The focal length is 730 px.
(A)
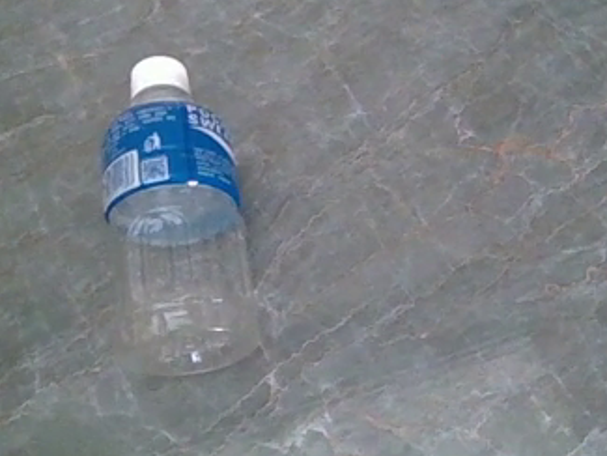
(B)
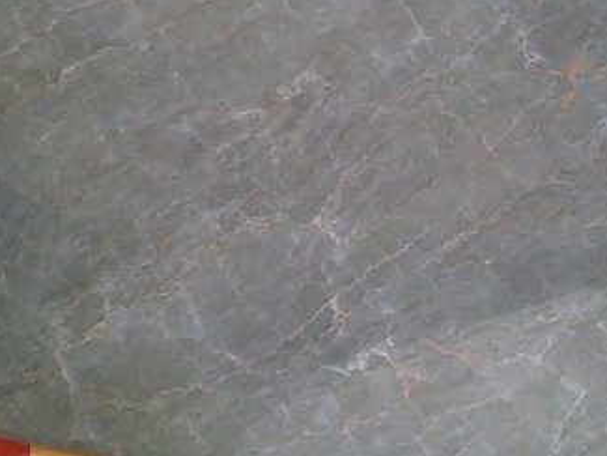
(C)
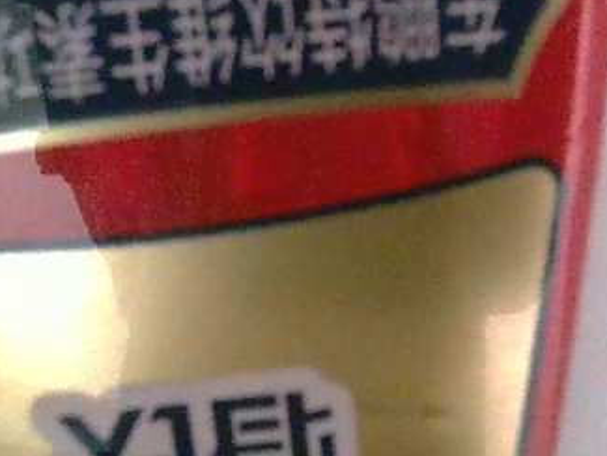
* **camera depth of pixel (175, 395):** 5.0cm
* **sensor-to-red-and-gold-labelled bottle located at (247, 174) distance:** 5.0cm
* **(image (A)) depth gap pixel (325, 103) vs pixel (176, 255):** 10.0cm
